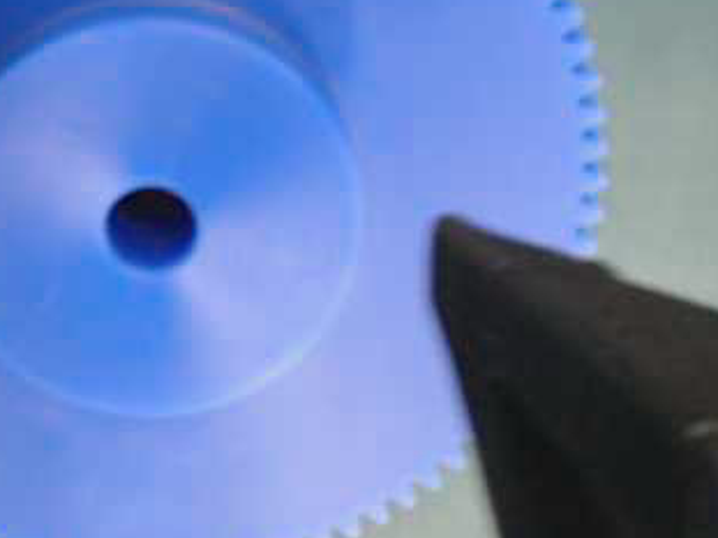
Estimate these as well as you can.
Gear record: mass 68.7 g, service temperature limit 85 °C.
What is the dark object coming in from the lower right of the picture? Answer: It looks like a black, tapered gripper finger.
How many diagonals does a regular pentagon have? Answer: Five
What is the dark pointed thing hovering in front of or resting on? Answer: The blue gear
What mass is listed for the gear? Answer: 68.7 g
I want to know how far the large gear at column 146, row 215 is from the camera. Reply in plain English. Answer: It's roughly 20.2 centimeters from the lens.
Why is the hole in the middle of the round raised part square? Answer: It isn't square; it's round.
